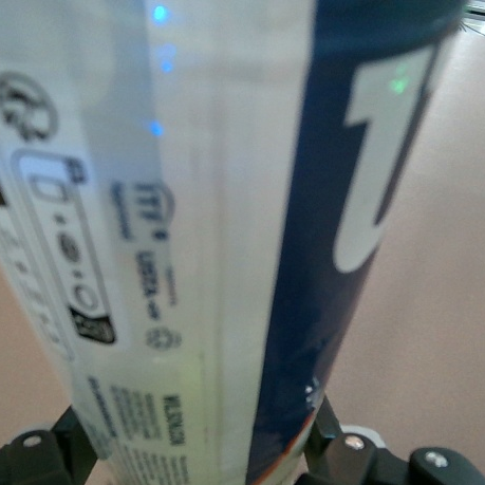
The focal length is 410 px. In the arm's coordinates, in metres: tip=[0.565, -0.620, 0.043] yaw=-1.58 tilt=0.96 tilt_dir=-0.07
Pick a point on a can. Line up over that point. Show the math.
Can: pixel (174, 169)
Spot straight below the gripper: (201, 464)
Error right in the image ≈ -0.007 m
Error up in the image ≈ -0.037 m (as if seen from straight overhead; perspective puts the point's pixel above the landing spot)
Image right, in the arm's axes = (cos(yaw), sin(yaw)) = (cos(-1.58), sin(-1.58)) = (-0.009, -1.000)
Image up, in the arm's axes = (-sin(yaw), cos(yaw)) = (1.000, -0.009)
Move = error right · image right + error up · image up = -0.007 · (-0.009, -1.000) + (-0.037) · (1.000, -0.009) = (-0.037, 0.007) m
New position = tip + move = (0.565, -0.620) + (-0.037, 0.007) = (0.528, -0.613) m
Distance to move = √((-0.037)² + 0.007²) = 0.038 m
Lined up before moving (within 0.02 m)? 0.038 ≥ 0.02, so no
